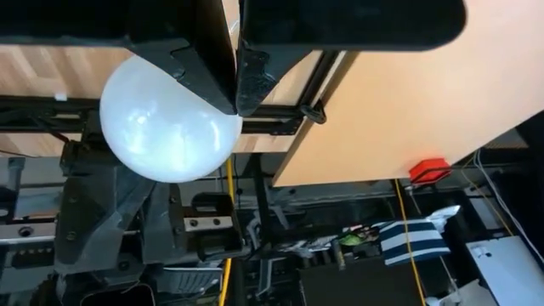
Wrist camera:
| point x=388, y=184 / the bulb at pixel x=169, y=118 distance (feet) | 11.4 |
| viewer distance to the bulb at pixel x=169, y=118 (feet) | 0.4 |
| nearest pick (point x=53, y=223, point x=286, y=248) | point x=53, y=223 |
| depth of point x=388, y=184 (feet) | 10.6 |
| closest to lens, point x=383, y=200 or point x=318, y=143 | point x=318, y=143 |
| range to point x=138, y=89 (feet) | 0.4 |
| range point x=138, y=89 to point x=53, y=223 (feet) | 0.4 |
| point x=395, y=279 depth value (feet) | 10.4 |
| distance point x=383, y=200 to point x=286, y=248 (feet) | 7.2 |
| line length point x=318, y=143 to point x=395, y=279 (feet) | 10.3 |
